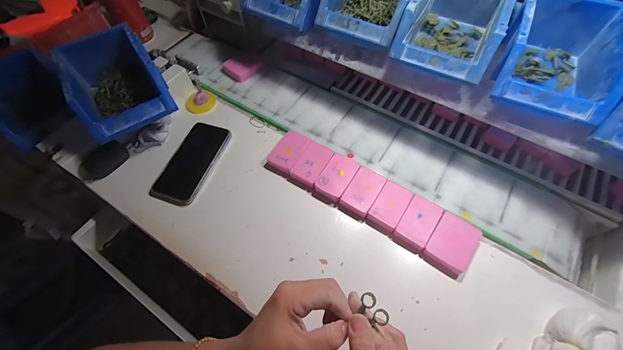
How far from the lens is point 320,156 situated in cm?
45.8

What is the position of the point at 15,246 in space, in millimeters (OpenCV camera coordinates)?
(-1120, 270, 1086)

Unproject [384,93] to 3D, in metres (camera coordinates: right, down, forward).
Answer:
(0.141, -0.159, 0.555)

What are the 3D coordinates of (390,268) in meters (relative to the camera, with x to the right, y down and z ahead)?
(0.106, 0.126, 0.388)

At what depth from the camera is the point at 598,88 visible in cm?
34.7

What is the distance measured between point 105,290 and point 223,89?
3.068 feet

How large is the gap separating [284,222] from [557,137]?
37.9 centimetres

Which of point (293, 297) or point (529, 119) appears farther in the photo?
point (529, 119)

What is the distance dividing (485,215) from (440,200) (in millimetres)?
64

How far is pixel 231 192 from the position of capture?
45.1 cm

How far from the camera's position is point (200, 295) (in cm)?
47.8

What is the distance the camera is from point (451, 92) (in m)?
0.404

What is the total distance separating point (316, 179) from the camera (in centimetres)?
43.8

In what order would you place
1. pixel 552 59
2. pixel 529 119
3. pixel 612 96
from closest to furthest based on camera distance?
pixel 612 96 → pixel 529 119 → pixel 552 59

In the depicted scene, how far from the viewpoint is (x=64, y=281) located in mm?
1066

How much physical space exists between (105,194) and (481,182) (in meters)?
0.592

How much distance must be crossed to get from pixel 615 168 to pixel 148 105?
62.2 centimetres

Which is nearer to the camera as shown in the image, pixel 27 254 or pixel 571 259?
pixel 571 259

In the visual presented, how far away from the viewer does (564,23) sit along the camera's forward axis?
1.340 ft

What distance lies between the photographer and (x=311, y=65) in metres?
0.592

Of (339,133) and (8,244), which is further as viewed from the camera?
(8,244)

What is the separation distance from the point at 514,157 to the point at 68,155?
0.709m

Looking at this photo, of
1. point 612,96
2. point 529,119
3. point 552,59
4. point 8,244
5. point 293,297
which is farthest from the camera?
point 8,244
